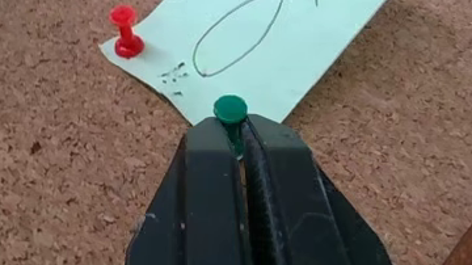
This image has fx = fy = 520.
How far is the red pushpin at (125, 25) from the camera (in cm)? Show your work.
Actual size ~ 1.4 cm
Edges: (123, 6), (130, 58)
Size in the image = sqrt((130 - 123)**2 + (58 - 6)**2) = 52 px
Distance = focal length * actual size / size in the image = 520 * 1.4 / 52 = 14.0 cm
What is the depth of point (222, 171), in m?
0.078
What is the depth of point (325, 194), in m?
0.074
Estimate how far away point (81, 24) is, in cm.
14.1
